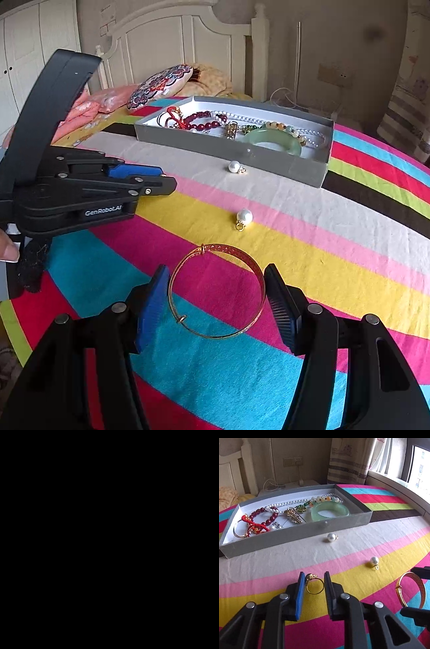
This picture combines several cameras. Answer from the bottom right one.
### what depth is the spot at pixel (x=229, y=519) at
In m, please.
0.172m

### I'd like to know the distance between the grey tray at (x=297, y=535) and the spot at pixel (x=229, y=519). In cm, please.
16.6cm

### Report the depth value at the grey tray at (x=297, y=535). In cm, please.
17.3cm

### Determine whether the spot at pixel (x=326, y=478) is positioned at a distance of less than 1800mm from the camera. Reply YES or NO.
YES

